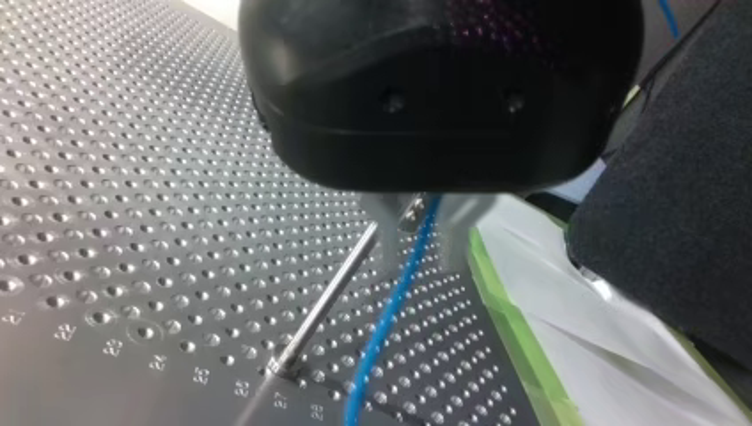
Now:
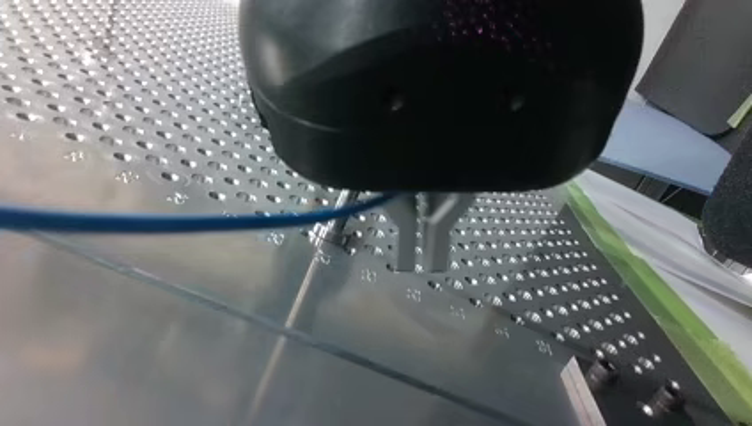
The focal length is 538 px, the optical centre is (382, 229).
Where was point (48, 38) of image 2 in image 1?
out of view
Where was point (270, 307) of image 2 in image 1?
out of view
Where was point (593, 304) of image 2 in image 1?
[480, 384]
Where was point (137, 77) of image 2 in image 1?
[83, 174]
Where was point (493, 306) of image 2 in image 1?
[409, 415]
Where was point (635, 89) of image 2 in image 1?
hidden
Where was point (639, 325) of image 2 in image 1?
[512, 399]
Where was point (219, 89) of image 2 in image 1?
[157, 167]
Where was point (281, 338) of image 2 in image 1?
out of view
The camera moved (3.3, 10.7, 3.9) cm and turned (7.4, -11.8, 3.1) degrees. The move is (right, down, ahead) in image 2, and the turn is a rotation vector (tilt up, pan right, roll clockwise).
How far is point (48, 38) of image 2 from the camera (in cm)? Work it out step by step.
Match in image 1: out of view, so can't triangulate
Depth by eye ~ 30.8 cm
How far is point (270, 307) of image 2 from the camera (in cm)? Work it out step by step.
Match in image 1: out of view, so can't triangulate
Depth by eye ~ 17.1 cm
